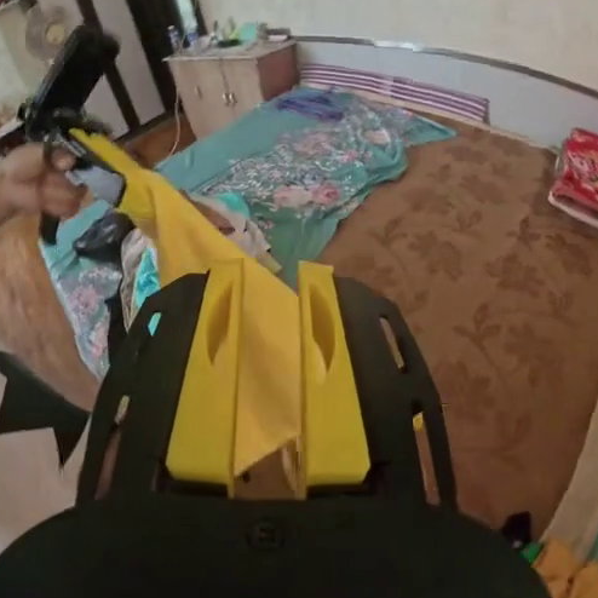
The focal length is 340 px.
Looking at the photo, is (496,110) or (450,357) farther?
(496,110)

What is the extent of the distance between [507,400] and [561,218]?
87.4 cm

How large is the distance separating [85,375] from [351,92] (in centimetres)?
248.5

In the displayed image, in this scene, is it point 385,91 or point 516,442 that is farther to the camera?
point 385,91

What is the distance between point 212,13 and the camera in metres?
2.399

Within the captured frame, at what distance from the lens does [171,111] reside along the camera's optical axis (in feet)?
11.616

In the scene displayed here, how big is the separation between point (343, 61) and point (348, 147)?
1001 mm

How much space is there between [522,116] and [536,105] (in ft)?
0.370

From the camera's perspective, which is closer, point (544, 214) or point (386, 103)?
point (544, 214)

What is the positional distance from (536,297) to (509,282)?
0.355ft

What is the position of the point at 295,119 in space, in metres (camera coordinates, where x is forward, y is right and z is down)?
(1.937, 0.000, -1.122)

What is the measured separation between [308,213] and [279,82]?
62.25 inches

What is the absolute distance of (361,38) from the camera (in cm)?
182.8

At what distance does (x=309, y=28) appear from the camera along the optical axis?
2.003m

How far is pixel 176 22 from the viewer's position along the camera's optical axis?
2.690 meters

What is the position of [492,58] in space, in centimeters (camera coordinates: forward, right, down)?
(141.5, 111.7, -127.7)

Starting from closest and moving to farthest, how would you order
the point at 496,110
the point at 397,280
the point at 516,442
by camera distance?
the point at 516,442, the point at 397,280, the point at 496,110

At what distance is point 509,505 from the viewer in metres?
0.695

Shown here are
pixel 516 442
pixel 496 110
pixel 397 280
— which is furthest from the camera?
pixel 496 110

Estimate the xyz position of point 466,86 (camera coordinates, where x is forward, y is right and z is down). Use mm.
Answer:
(1630, 1030, -1213)

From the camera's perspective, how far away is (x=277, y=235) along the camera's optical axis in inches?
50.66

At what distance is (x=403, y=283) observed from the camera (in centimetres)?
107.9

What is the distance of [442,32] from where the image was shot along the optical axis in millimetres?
1486
